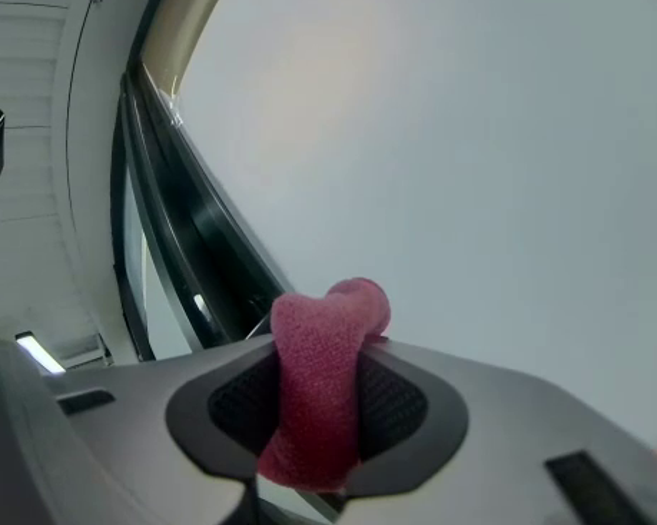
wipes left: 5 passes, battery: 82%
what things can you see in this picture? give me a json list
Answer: ["pink fuzzy cloth", "gripper", "white surface", "black-framed edge", "ceiling light"]
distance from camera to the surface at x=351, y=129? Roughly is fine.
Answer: Around 16 cm.
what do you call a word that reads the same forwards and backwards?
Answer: a palindrome
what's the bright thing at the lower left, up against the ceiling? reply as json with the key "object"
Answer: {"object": "ceiling light"}
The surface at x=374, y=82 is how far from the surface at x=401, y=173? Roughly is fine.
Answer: Straight line: 9 cm.
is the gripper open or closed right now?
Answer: closed on something soft
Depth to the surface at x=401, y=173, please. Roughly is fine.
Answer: 15 cm.
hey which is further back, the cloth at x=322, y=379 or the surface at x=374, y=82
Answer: The surface at x=374, y=82 is more distant.
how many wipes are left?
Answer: 5 passes
